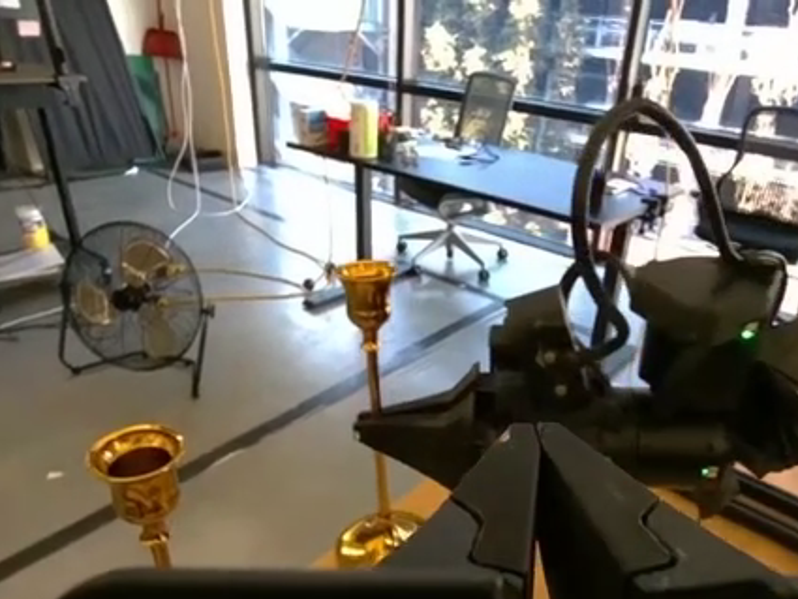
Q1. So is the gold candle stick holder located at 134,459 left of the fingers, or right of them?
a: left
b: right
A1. a

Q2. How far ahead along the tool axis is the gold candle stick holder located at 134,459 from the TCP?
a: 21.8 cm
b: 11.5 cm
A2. b

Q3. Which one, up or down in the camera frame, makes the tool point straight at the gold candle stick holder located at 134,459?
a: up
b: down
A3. b

